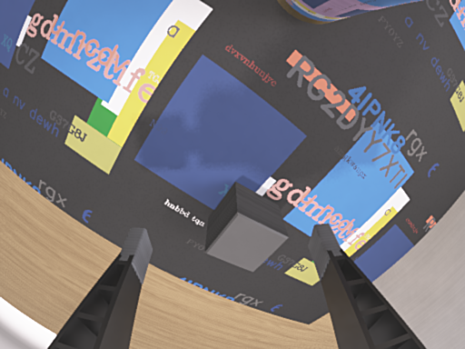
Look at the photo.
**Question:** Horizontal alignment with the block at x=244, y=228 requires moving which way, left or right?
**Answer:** Right, I think.

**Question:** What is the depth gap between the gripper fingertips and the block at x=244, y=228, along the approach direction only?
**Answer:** Something like 3.5 cm.

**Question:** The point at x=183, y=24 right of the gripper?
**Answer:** no

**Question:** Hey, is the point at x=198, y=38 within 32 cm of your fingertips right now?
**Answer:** yes

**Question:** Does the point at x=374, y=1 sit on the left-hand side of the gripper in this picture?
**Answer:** no

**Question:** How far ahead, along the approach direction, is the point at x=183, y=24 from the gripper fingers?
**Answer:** Approx. 8.7 cm.

